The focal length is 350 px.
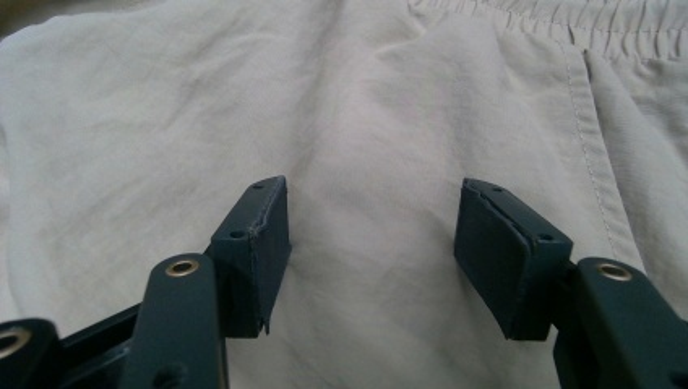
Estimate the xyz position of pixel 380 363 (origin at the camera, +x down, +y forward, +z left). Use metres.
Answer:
(0.045, 0.093, -0.010)

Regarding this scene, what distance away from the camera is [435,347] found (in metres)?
0.10

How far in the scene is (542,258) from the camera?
0.07 m

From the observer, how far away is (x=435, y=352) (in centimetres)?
9.5

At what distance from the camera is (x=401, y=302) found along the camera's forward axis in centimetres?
9.8

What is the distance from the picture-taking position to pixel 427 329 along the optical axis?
0.315 feet

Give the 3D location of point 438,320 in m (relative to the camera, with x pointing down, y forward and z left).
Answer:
(0.035, 0.096, -0.026)

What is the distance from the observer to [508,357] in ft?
0.30

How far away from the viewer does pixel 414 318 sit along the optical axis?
0.10 meters

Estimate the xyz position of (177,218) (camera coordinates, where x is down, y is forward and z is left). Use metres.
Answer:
(0.008, 0.114, 0.054)

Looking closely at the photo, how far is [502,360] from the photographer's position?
92mm

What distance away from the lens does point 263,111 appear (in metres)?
0.14
